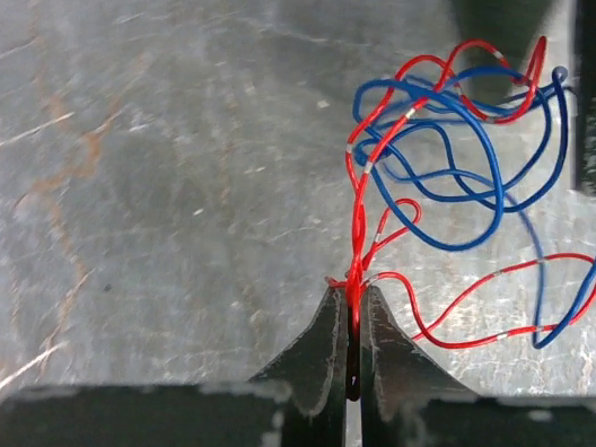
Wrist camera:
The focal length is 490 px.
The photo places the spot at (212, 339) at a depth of 203 mm.
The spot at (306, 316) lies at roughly 200 mm from the camera.
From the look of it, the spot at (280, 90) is 186 mm from the camera.
